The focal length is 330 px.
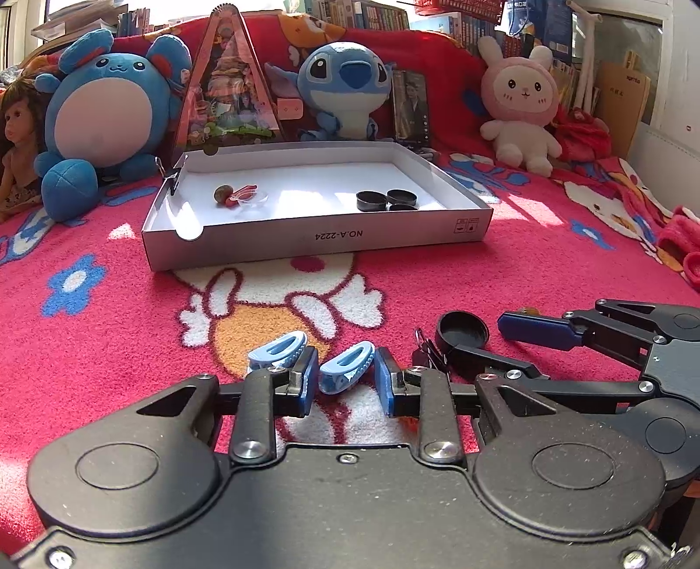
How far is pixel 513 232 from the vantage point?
32.2 centimetres

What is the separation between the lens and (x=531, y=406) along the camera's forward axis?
7.7cm

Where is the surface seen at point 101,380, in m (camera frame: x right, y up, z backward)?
(-0.140, -0.060, -0.140)

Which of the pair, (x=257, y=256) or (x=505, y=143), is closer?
(x=257, y=256)

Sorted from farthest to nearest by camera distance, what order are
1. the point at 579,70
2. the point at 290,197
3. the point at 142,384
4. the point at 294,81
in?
the point at 579,70 > the point at 294,81 > the point at 290,197 > the point at 142,384

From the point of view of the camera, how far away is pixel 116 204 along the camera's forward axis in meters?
0.31

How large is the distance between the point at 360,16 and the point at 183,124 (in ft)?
1.36

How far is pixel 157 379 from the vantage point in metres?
0.15

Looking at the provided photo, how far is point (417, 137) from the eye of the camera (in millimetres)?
564

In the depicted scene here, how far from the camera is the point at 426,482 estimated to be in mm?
51

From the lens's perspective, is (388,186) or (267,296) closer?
(267,296)

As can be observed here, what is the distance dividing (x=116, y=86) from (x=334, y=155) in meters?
0.33

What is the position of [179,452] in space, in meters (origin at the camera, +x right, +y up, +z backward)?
(-0.035, -0.036, -0.054)

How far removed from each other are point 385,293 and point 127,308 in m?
0.18

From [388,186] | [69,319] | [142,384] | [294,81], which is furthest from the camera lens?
[294,81]

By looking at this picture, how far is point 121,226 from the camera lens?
26.9 cm

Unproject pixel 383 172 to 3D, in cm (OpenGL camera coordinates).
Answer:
(4.8, 14.0, -42.7)

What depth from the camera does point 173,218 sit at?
27.6cm

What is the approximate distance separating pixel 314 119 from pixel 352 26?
26.0cm

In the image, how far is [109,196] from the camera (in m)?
0.34

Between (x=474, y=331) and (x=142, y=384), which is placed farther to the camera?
(x=474, y=331)

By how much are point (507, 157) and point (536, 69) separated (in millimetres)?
207

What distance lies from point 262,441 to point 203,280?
183mm
